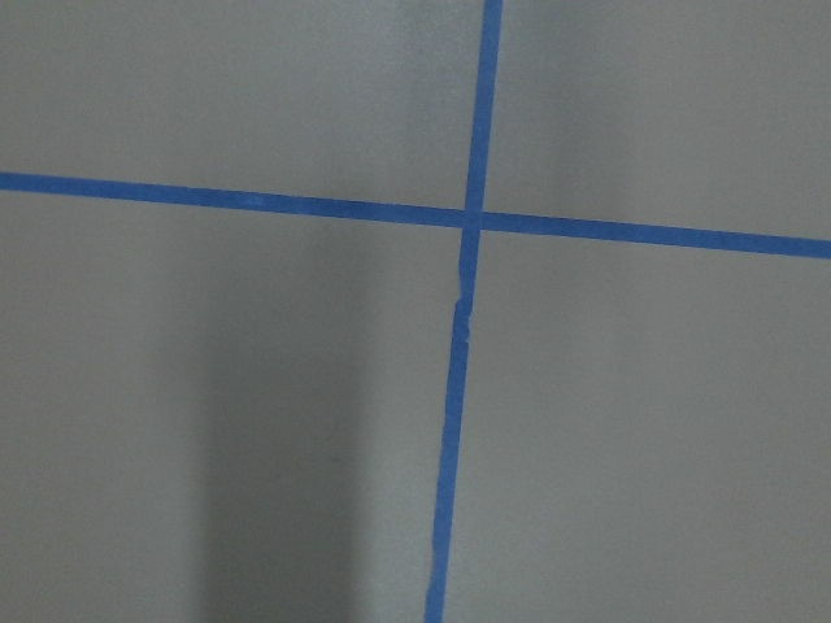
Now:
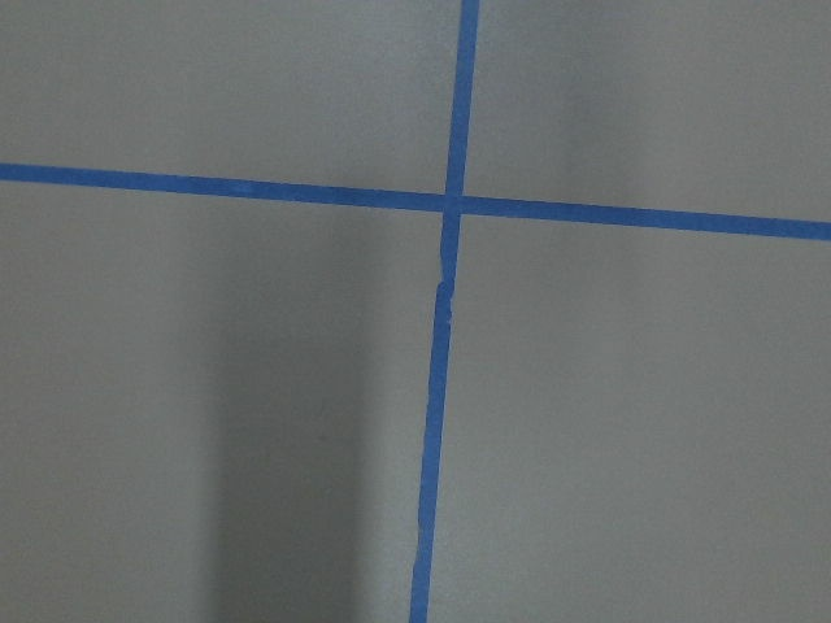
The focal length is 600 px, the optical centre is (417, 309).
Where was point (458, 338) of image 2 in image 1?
[477, 357]
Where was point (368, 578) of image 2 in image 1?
[381, 603]
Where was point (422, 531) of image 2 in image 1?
[438, 555]
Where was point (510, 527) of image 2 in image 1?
[528, 551]
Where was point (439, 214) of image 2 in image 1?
[459, 230]
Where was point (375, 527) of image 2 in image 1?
[390, 551]
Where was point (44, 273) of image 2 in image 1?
[45, 286]
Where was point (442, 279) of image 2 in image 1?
[460, 297]
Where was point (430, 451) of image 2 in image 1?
[446, 473]
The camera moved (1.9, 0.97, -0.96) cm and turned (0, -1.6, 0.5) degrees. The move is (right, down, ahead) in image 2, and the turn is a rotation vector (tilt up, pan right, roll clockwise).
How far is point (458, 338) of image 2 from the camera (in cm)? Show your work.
Match in image 1: (477, 357)
Lens distortion: small
Corrected for the turn = (477, 357) rotated by (0, 1.6, -0.5) degrees = (494, 357)
Parallax in x = 494 - 458 = 36 px
Pixels from centre = 494 - 417 = 77 px
Depth = (focal length * move right - pixels from centre * move ahead) / parallax = (600 * 1.9 - 77 * (-0.96)) / 36 = (1140 - (-73.92)) / 36 = 1213.92 / 36 = 33.7 cm
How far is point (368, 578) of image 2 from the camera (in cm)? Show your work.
Match in image 1: (381, 603)
Lens distortion: small
Corrected for the turn = (381, 603) rotated by (0, 1.6, -0.5) degrees = (400, 603)
Parallax in x = 400 - 368 = 32 px
Pixels from centre = 400 - 417 = -17 px
Depth = (focal length * move right - pixels from centre * move ahead) / parallax = (600 * 1.9 - (-17) * (-0.96)) / 32 = (1140 - 16.32) / 32 = 1123.68 / 32 = 35.1 cm
